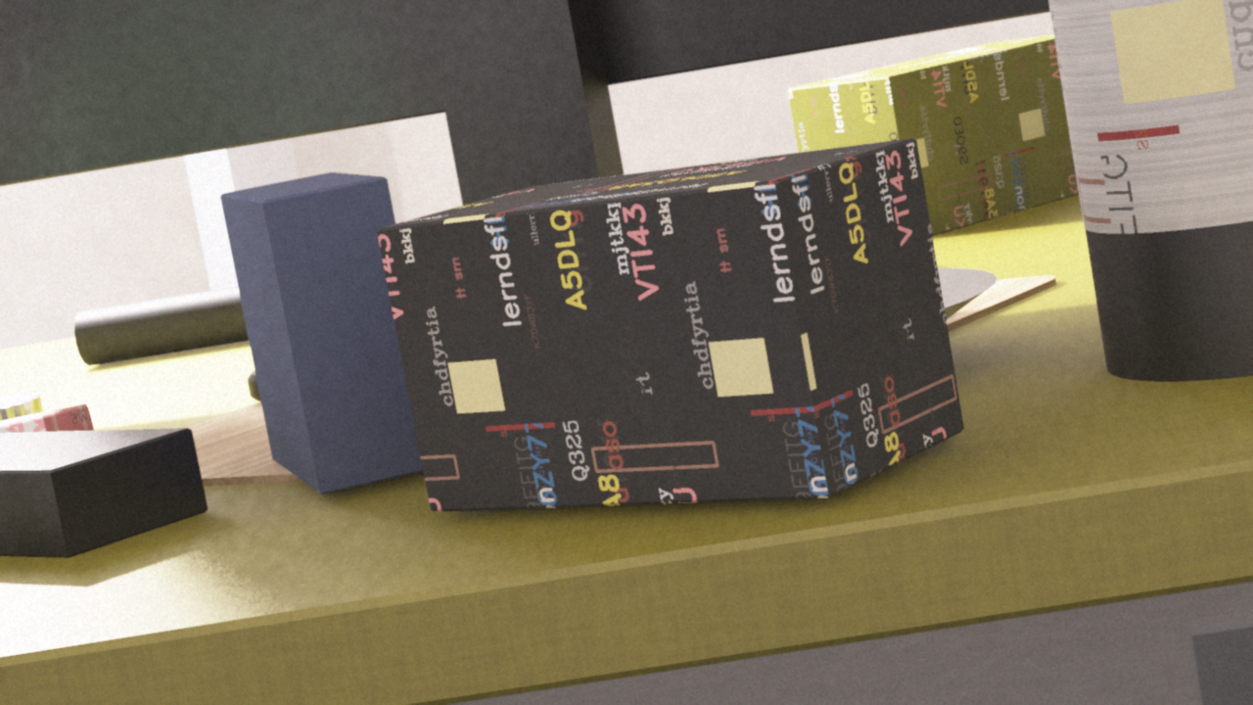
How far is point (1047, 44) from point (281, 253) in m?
0.531

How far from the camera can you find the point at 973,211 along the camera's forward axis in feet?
3.821

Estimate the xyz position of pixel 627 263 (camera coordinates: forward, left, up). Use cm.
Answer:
(65.4, 0.0, 2.1)

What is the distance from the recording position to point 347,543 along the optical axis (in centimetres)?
70.0

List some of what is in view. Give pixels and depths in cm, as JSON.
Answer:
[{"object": "box", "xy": [958, 125], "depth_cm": 115.9}]

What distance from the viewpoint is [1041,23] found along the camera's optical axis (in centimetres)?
553.3

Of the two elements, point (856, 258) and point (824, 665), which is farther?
point (824, 665)

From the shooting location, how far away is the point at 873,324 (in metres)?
0.655

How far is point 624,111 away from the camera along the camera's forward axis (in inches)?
197.20

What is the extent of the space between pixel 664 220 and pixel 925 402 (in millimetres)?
83

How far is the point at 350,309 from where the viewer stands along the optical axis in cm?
76.4

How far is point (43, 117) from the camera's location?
3.554 ft

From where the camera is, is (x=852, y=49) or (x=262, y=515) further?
(x=852, y=49)

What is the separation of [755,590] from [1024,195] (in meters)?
0.597

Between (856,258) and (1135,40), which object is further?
(1135,40)

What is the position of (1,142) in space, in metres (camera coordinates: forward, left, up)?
(1.092, 0.250, 0.084)

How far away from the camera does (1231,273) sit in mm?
702

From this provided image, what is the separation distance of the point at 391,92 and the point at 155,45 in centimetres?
10.1
